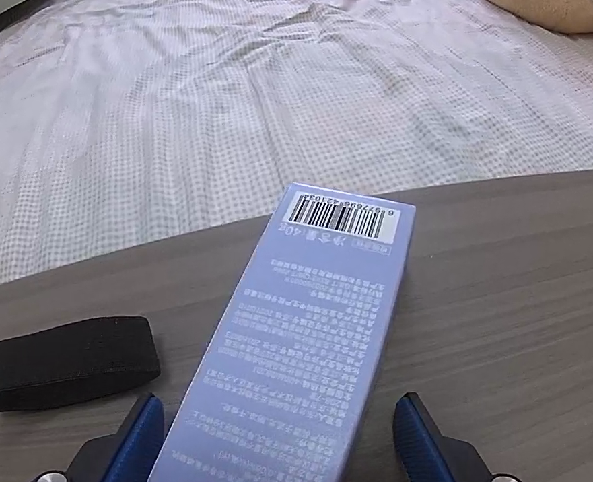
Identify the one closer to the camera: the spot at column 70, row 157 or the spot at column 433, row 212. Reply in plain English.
The spot at column 433, row 212 is closer to the camera.
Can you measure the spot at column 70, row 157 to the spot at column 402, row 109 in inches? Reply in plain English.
Straight line: 13.3 inches.
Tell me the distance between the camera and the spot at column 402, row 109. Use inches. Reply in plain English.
It's roughly 14.9 inches from the lens.
